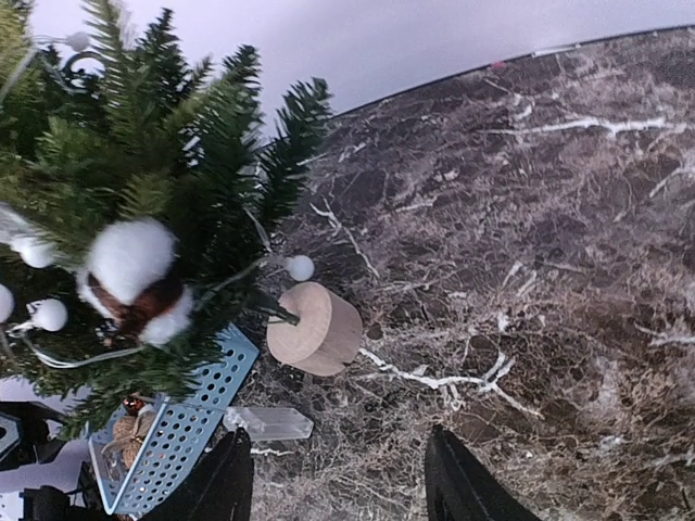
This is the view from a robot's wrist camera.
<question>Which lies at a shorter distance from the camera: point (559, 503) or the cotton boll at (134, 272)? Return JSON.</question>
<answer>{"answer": "cotton boll at (134, 272)"}</answer>
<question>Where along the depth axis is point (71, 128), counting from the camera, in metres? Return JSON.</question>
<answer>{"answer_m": 0.113}</answer>
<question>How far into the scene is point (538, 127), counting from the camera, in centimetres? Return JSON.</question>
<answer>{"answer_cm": 31.2}</answer>
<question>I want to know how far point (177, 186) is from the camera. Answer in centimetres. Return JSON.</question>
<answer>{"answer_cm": 15.3}</answer>
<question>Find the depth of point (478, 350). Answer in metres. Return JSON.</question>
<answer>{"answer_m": 0.260}</answer>
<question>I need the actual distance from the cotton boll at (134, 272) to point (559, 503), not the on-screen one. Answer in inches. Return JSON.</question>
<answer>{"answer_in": 10.5}</answer>
